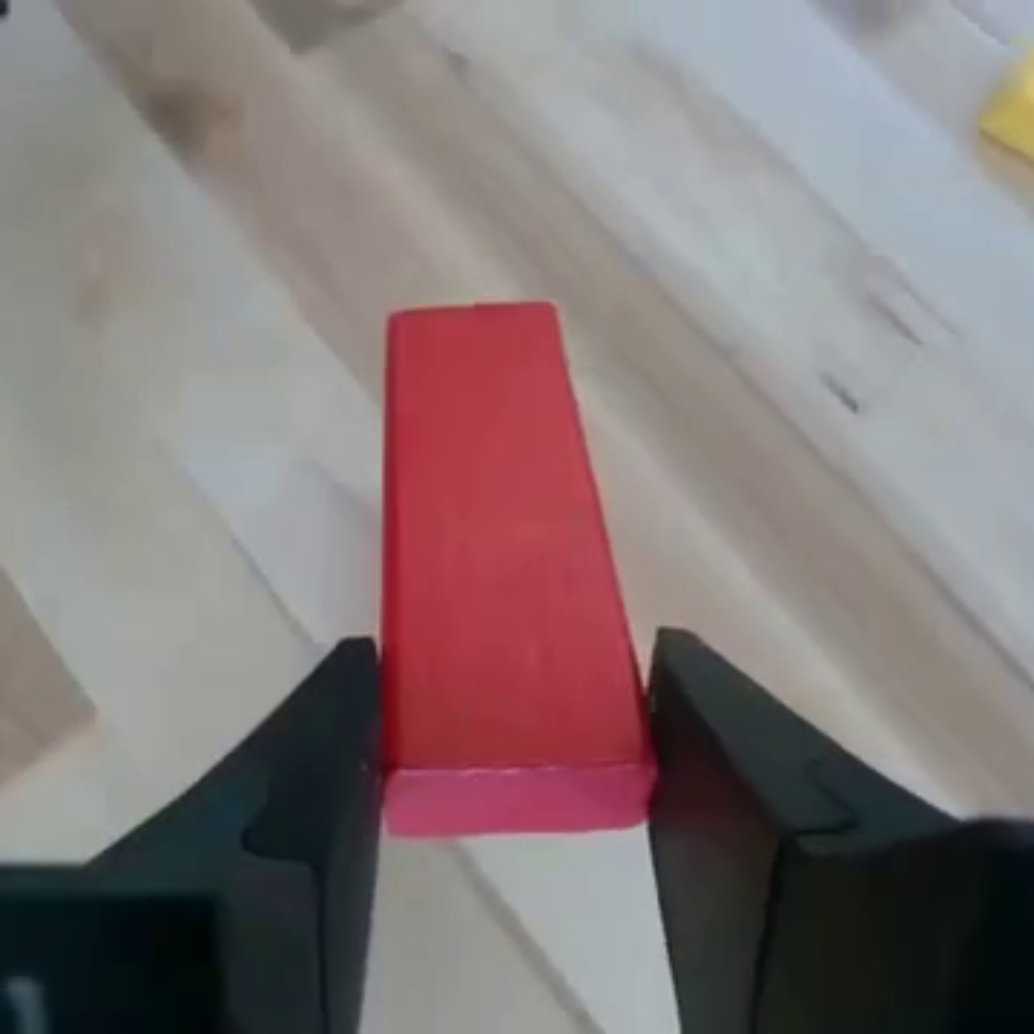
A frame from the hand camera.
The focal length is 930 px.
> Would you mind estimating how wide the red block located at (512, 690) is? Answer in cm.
2.6 cm
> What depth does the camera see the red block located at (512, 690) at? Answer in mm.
98 mm
